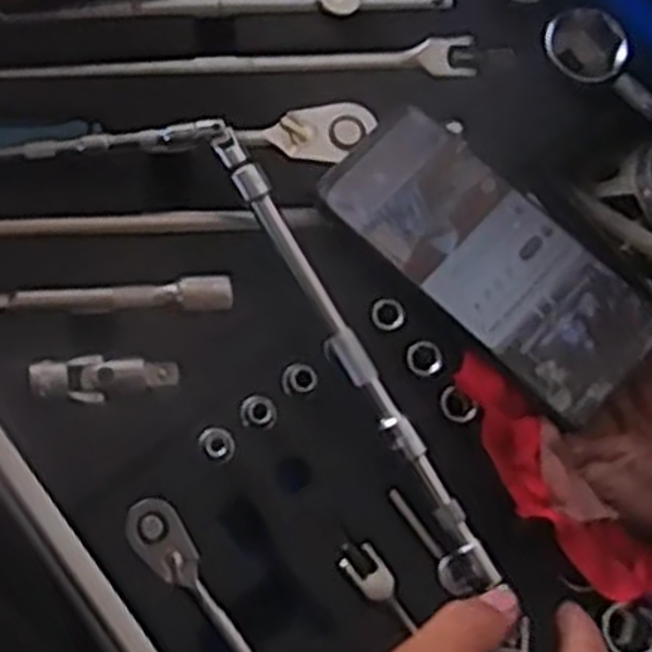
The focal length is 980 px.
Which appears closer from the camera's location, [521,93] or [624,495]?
[624,495]

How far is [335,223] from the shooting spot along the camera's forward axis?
1.621ft

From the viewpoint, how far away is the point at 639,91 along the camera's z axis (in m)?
0.511

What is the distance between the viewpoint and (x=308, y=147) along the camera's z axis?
496mm

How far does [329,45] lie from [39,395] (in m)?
0.233

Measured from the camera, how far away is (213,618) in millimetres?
461

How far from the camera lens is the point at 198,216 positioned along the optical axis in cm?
48.7

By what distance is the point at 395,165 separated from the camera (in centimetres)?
49.1

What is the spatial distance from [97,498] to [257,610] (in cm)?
9.0

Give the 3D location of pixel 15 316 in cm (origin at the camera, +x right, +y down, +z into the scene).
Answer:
(-15.1, -0.5, 46.3)

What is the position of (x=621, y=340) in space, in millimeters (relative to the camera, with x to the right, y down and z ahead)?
(133, 5, 483)

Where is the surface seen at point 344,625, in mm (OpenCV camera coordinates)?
(6, 135, 468)

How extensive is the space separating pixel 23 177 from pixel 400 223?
189 millimetres

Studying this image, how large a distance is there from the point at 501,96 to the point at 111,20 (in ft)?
0.681

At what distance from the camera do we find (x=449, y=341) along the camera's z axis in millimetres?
481

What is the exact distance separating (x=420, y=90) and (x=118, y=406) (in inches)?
8.87

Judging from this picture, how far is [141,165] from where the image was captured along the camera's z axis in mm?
487

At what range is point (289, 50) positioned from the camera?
505mm

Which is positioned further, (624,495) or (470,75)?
(470,75)

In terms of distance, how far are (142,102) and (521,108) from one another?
0.195 meters
